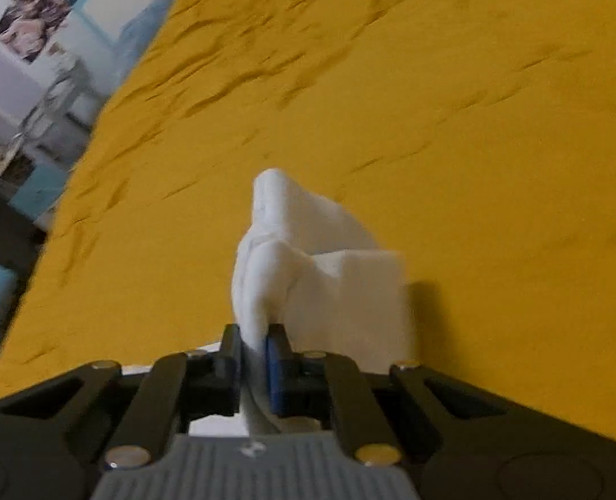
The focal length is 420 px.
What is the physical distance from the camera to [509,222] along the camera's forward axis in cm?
28.3

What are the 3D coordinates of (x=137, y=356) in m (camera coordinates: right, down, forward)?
(-0.203, 0.131, 0.478)

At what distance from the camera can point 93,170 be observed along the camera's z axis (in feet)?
3.10

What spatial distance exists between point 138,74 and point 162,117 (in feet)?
0.80

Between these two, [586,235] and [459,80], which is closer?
[586,235]

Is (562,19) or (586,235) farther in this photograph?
(562,19)

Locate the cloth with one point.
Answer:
(317, 270)

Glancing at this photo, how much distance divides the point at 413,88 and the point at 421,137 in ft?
0.28

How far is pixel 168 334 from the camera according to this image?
469mm

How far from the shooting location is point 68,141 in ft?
5.14

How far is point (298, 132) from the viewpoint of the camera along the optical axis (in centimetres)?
52.8

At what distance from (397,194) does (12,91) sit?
6.553 ft

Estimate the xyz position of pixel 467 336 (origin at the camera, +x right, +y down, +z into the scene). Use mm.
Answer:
(104, 56, 260)

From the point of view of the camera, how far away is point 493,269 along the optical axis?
27.4cm

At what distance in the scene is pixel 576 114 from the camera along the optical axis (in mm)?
283

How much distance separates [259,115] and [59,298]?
1.786 feet

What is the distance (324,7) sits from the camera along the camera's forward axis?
2.379ft

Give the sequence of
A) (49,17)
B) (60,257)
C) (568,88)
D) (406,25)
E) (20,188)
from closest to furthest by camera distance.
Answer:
(568,88) < (406,25) < (60,257) < (49,17) < (20,188)
